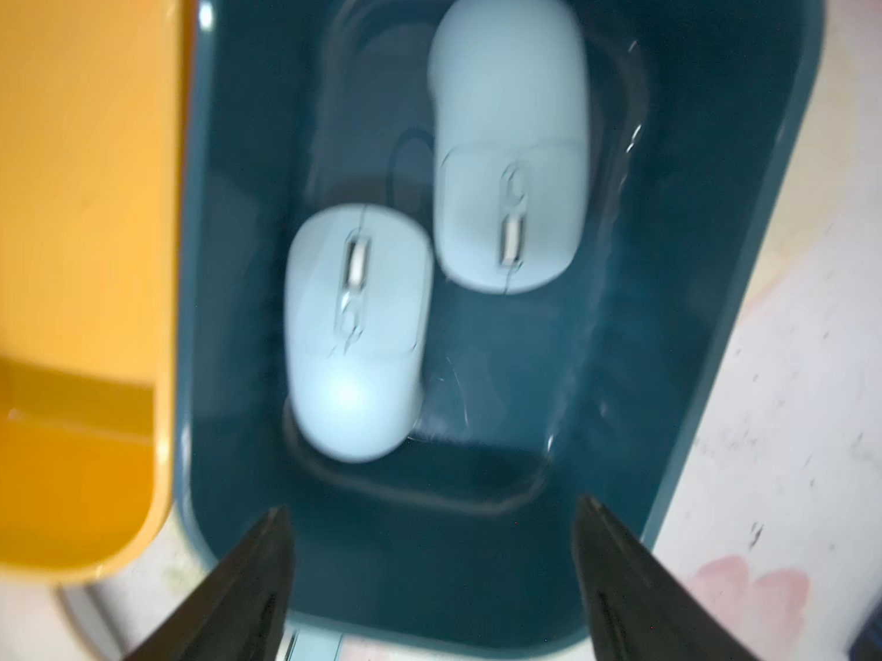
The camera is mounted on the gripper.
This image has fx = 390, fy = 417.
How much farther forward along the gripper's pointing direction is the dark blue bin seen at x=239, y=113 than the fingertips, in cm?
~6.7 cm.
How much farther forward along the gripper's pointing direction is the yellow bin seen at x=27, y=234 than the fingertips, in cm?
~11.2 cm.
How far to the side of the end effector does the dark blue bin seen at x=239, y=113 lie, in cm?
Left by 5.9 cm.
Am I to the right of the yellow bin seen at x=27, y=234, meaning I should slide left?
Yes.
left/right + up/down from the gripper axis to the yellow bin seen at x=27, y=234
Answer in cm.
Left by 18.8 cm, up by 3.4 cm.
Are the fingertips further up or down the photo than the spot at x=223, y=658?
Up.
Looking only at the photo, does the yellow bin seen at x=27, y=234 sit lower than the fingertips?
No.
